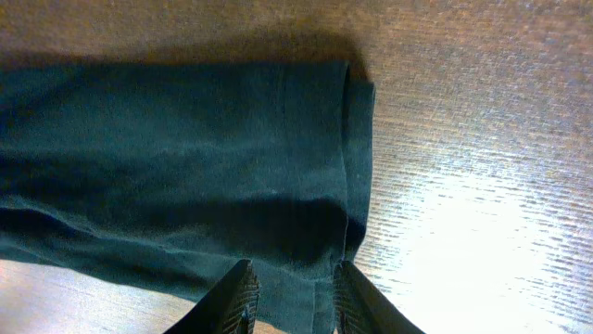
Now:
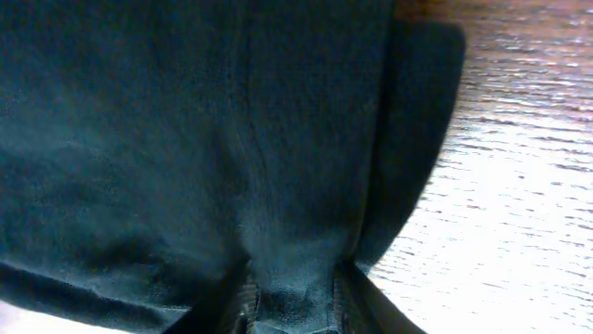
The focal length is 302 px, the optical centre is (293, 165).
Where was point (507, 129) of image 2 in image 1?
[412, 177]
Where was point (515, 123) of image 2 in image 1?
[415, 174]
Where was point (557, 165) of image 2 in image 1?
[438, 195]
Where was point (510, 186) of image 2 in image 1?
[418, 206]
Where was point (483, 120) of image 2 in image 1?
[400, 172]
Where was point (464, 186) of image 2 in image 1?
[395, 206]
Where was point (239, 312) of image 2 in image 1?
on the gripper
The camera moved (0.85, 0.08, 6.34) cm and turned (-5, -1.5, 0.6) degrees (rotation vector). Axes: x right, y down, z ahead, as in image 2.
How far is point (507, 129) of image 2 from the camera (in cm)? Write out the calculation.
Same point in image 1: (412, 177)
Lens distortion: small
Without the rotation = (412, 177) rotated by (5, 1.5, -0.6) degrees = (421, 149)
Shift in x = 421 - 507 = -86 px
Pixels from centre = 421 - 293 = 128 px
Depth = (focal length * move right - pixels from centre * move ahead) / shift = (302 * 0.85 - 128 * 6.34) / (-86) = (256.7 - 811.52) / (-86) = -554.82 / (-86) = 6.5 cm
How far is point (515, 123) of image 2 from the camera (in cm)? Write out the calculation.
Same point in image 1: (415, 174)
Lens distortion: small
Without the rotation = (415, 174) rotated by (5, 1.5, -0.6) degrees = (424, 146)
Shift in x = 424 - 515 = -91 px
Pixels from centre = 424 - 293 = 131 px
Depth = (focal length * move right - pixels from centre * move ahead) / shift = (302 * 0.85 - 131 * 6.34) / (-91) = (256.7 - 830.54) / (-91) = -573.84 / (-91) = 6.3 cm
